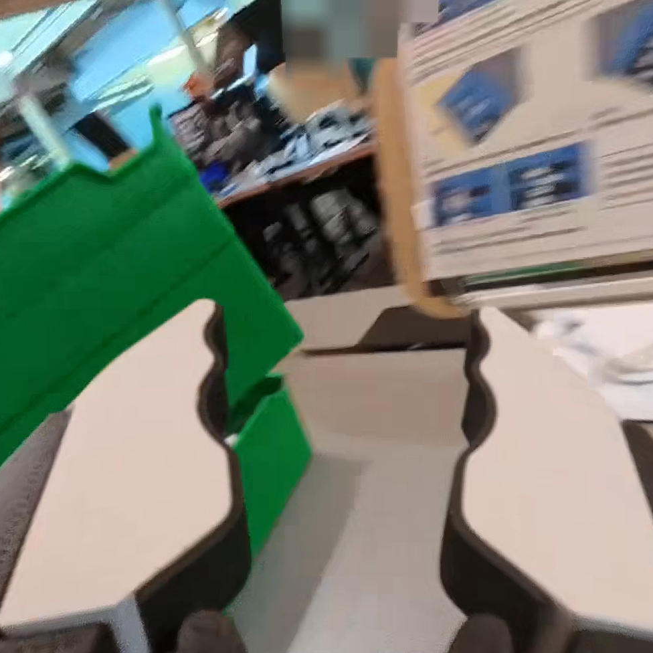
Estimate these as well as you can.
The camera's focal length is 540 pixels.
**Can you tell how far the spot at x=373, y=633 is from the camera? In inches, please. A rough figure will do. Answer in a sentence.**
The spot at x=373, y=633 sits about 15 inches away.

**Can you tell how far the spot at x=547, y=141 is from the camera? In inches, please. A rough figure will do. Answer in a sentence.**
The spot at x=547, y=141 sits about 15 inches away.

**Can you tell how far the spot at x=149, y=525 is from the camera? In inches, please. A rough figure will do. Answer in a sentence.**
The spot at x=149, y=525 sits about 3 inches away.

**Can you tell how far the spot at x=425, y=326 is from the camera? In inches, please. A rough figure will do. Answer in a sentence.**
The spot at x=425, y=326 sits about 28 inches away.

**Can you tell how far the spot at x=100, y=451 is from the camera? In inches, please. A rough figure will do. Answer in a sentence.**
The spot at x=100, y=451 sits about 3 inches away.

